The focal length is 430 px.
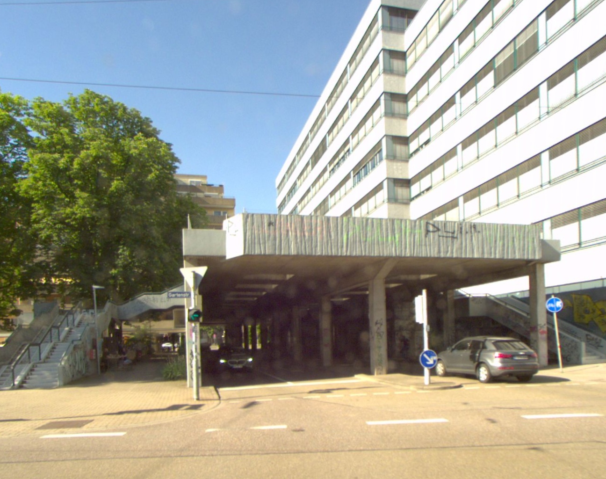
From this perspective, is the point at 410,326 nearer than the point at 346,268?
No

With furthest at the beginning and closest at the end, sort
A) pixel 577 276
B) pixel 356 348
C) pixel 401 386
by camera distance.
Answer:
pixel 356 348
pixel 577 276
pixel 401 386

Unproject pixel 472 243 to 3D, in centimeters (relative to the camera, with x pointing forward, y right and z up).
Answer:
(1735, 663, -24)

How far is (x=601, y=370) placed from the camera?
1694 centimetres

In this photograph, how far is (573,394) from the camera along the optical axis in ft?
37.3

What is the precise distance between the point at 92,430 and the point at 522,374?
11.9 meters

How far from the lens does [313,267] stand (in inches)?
708

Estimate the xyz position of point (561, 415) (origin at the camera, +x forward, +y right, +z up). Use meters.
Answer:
(8.26, 5.29, -3.54)

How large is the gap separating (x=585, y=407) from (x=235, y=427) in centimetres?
763

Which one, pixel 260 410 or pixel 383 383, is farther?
pixel 383 383

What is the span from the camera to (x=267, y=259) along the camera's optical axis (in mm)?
16056

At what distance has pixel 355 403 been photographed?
425 inches

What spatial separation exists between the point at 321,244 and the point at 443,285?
14.3m

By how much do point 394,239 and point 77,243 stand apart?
35.9 m

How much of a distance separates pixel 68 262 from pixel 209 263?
20.1 meters

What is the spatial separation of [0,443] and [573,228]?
25.5m

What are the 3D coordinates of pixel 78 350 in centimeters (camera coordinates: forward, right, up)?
(1837, -1019, -492)

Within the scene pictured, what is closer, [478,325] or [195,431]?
[195,431]

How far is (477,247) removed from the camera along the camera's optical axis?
17.4 m

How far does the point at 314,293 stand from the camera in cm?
2587

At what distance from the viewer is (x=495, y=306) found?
2496 cm

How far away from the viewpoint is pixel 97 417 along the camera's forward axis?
381 inches

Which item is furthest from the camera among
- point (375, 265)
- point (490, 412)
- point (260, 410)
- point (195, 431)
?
point (375, 265)
